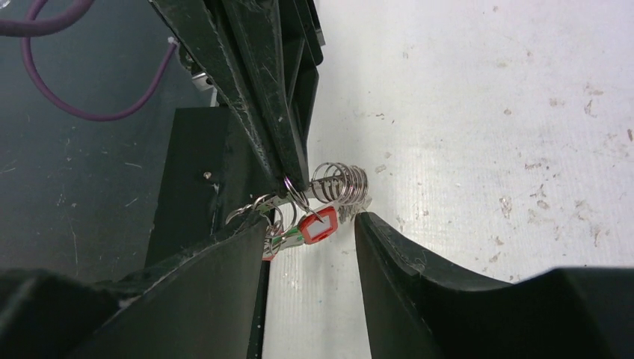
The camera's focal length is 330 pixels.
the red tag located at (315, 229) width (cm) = 1.9
